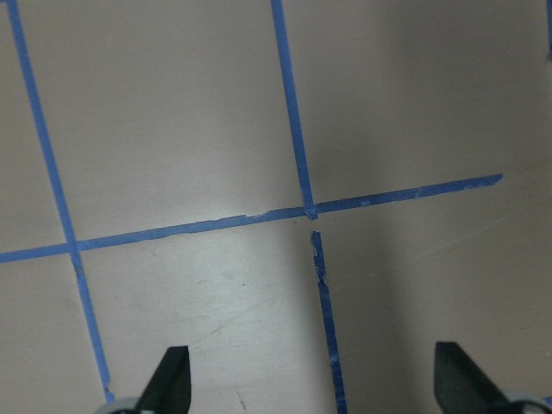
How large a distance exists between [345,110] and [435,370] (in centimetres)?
27.7

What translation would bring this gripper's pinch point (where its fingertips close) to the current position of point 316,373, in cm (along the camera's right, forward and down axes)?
(2.7, 25.6, 11.3)

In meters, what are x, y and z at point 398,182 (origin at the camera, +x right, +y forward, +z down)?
(0.116, 0.386, -0.025)

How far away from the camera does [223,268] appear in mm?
401

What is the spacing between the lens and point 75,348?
0.42 meters

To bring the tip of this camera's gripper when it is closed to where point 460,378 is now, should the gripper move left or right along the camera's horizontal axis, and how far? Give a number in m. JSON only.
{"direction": "right", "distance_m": 0.044}

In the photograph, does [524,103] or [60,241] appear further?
[60,241]

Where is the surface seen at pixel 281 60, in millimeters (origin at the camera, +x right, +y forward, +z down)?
(3, 371, -137)

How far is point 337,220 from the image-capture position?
39.2 cm

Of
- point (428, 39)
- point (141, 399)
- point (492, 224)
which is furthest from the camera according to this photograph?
point (492, 224)

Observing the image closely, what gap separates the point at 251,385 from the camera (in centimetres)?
41.9

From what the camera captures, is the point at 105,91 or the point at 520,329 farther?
the point at 520,329

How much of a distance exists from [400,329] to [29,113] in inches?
16.59

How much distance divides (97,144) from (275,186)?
17.6 centimetres

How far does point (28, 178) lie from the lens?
39.0 centimetres

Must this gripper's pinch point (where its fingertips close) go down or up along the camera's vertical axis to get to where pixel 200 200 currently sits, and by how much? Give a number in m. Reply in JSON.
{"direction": "up", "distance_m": 0.065}

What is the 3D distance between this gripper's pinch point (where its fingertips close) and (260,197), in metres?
0.24

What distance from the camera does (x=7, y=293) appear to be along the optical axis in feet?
1.34

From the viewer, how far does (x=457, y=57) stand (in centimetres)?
36.8

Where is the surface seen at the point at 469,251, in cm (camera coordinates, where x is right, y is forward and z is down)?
(18.8, 39.4, 4.2)

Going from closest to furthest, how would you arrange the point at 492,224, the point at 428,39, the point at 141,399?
the point at 141,399 < the point at 428,39 < the point at 492,224

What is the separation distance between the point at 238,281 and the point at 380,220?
15.4 cm

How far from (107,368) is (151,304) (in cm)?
8.8

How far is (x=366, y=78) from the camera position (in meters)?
0.37

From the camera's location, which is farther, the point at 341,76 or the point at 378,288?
the point at 378,288

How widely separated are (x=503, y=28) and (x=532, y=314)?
27.9cm

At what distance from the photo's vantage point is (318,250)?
397 mm
